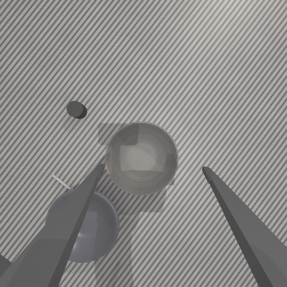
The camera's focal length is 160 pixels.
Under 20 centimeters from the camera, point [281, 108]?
no
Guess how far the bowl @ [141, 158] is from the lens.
around 33.4 centimeters
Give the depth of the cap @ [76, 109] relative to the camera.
around 31.3 centimeters
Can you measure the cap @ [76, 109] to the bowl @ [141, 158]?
around 16.5 centimeters
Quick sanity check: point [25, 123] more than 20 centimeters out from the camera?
yes
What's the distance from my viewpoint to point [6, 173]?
around 33.3 centimeters
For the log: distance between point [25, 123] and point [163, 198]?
around 33.6 centimeters
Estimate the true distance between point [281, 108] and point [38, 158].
around 53.9 centimeters
